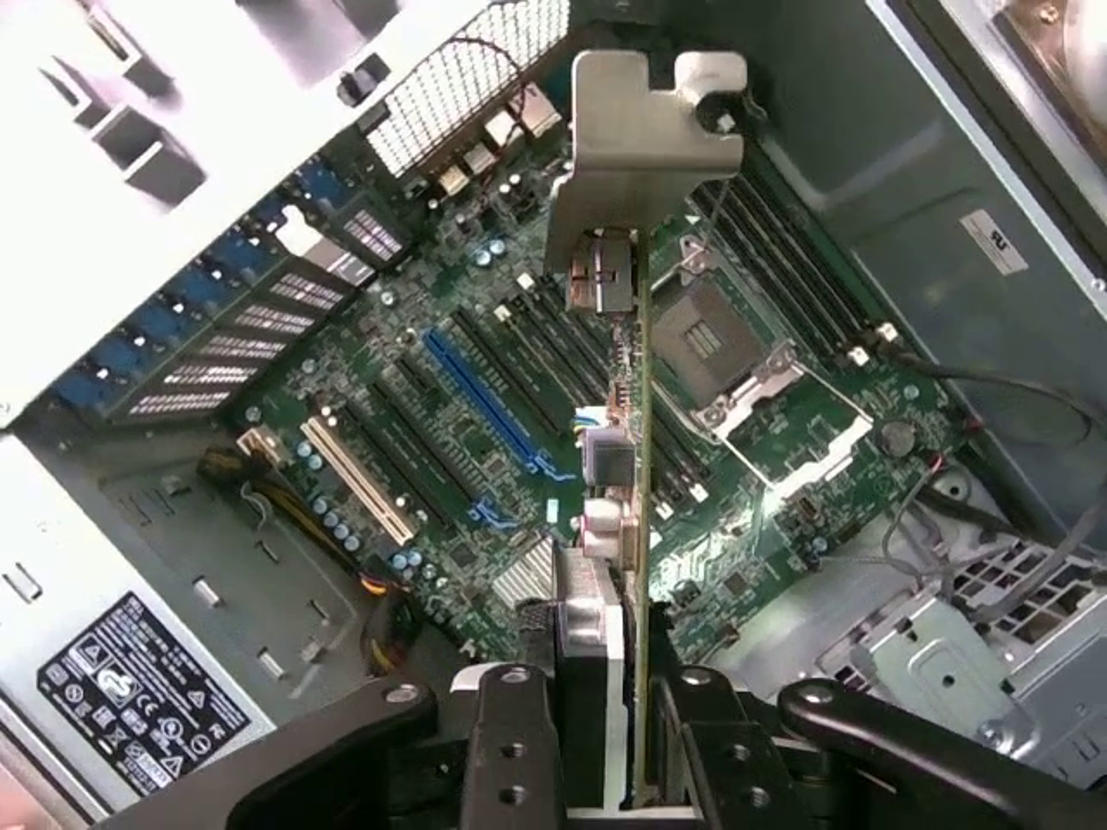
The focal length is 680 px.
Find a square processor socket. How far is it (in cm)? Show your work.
Location: (710, 346)
Endpoints: (672, 303), (736, 382)
Span in pixels = √((736 − 672)² + (382 − 303)²) = 102 px
Physical span ≈ 5.7 cm
Distance from the camera = focal length × physical span / span in pixels = 680 × 5.7 / 102 = 38.0 cm
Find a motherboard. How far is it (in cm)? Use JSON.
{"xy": [424, 419], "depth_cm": 38.4}
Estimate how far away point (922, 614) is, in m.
0.313
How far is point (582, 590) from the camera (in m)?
0.139
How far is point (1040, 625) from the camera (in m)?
0.331
